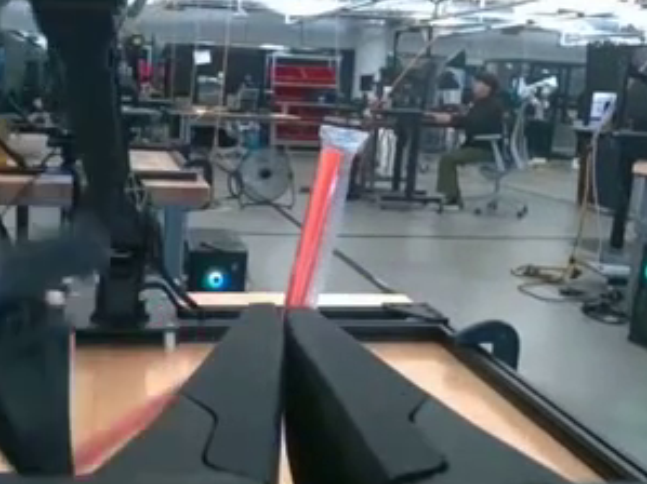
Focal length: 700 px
Input: depth from camera for pixel [494, 35]
Answer in a sentence.
Output: It's about 555 centimetres away.
Input: Camera distance of pixel [440, 81]? Tell me briefly.
Output: 554 centimetres or so.
Input: How far away from the viewer does pixel [429, 178] sit? Tell me briefly.
Output: Approximately 565 centimetres.
Input: Give me the depth of pixel [197, 89]. Answer in a sentence.
Output: The camera is 504 centimetres from pixel [197, 89].
Input: how far away is pixel [410, 102] from the camera in this shot
Tell me briefly.
Output: 552 centimetres.
Input: Need depth of pixel [295, 55] from the camera. Tell me briefly.
Output: 529 centimetres.
Input: Estimate the distance from the camera to pixel [407, 139]. Tell me briefly.
Output: 553 centimetres from the camera.
